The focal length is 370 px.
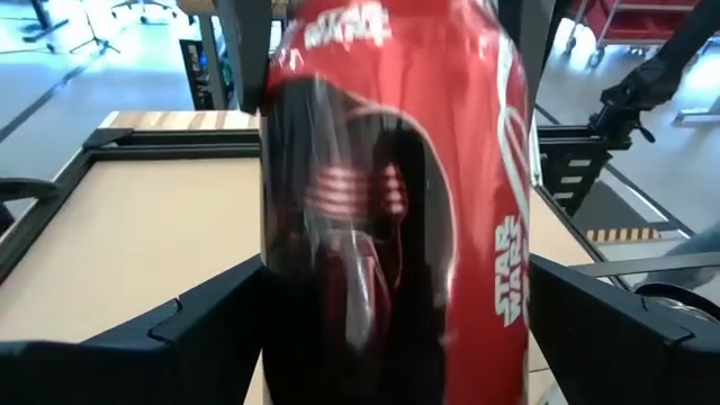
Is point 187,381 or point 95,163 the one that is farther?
point 95,163

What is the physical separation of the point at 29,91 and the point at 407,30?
3621 millimetres

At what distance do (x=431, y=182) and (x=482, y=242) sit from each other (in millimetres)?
16

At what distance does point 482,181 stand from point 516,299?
2.7cm

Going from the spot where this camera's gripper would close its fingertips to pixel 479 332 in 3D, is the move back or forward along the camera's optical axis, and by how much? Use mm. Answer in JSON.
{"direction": "back", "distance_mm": 36}

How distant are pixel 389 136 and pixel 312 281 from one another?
0.033 meters

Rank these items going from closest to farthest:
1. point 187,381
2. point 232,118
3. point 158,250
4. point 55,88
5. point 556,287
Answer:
1. point 187,381
2. point 556,287
3. point 158,250
4. point 232,118
5. point 55,88

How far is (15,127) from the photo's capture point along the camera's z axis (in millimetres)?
2234

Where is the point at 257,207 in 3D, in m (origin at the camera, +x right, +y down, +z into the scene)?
(-0.154, 0.001, 0.527)

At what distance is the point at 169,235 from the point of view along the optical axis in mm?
472

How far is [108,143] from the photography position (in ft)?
1.961

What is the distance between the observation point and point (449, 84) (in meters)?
0.071

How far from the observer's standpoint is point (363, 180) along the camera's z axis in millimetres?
71

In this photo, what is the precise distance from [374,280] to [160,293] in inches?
16.38

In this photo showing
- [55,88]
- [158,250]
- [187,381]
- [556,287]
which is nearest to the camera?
[187,381]

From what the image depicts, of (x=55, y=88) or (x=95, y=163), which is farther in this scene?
(x=55, y=88)

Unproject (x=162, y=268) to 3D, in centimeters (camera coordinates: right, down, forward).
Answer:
(-24.0, 7.4, 43.3)

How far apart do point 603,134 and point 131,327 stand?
0.882 meters

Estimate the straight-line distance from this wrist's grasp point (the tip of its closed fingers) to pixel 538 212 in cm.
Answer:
53.6

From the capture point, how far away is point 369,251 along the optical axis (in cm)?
7.1

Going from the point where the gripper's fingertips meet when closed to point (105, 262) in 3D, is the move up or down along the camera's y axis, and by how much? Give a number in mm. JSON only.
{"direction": "down", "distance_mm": 48}

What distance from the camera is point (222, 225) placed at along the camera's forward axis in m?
0.495

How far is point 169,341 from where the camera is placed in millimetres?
59

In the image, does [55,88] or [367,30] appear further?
[55,88]

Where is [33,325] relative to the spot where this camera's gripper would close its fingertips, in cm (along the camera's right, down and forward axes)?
(-34.6, 10.2, 25.8)

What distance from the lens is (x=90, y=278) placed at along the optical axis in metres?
0.414

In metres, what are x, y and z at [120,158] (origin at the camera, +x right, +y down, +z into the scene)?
(-0.393, -0.079, 0.585)
